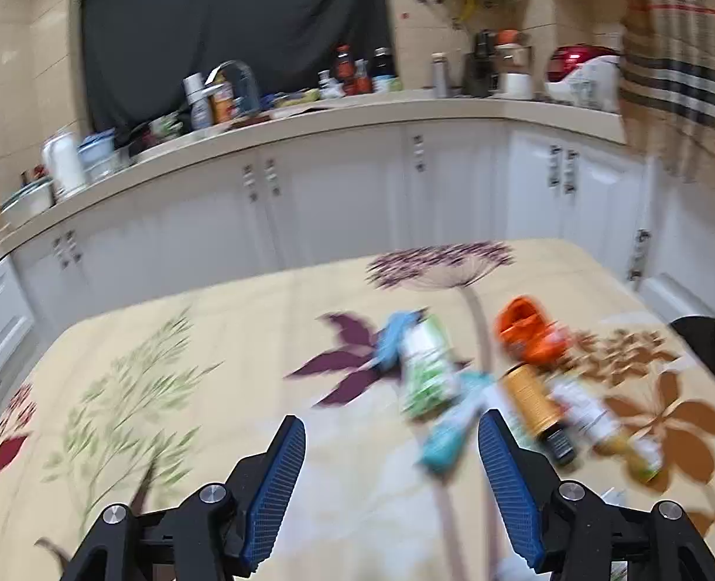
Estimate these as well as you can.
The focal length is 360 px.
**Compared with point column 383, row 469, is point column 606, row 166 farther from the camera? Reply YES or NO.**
YES

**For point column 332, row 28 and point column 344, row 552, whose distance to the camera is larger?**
point column 332, row 28

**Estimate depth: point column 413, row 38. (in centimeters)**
I'd say 132.0 cm.

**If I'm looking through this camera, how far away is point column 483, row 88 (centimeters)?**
Close to 122.9 cm.

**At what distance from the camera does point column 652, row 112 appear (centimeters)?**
Roughly 41.9 cm.

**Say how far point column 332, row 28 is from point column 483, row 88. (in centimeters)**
Looks like 72.4 cm.

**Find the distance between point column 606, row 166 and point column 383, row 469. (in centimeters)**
Around 81.5 cm, point to point.

